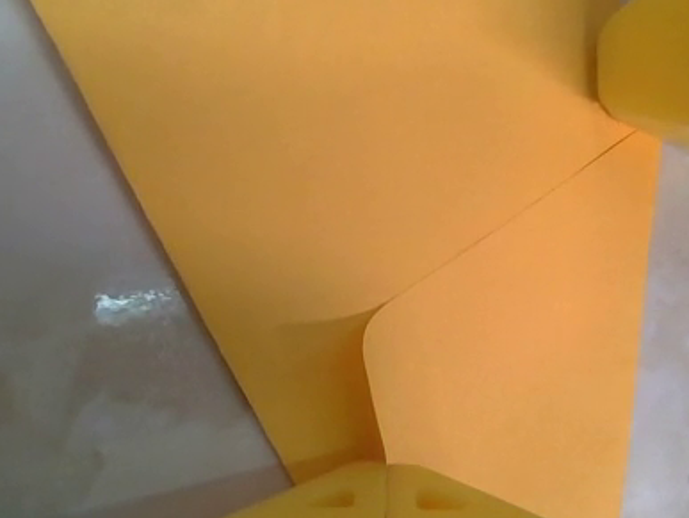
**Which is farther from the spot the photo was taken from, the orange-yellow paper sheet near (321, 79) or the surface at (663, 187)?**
the surface at (663, 187)

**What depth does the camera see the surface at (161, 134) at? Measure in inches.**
3.3 in

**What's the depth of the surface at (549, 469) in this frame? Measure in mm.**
111 mm

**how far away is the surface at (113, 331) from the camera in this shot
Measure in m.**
0.082 m

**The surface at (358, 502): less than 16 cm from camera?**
yep

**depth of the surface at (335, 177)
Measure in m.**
0.095 m

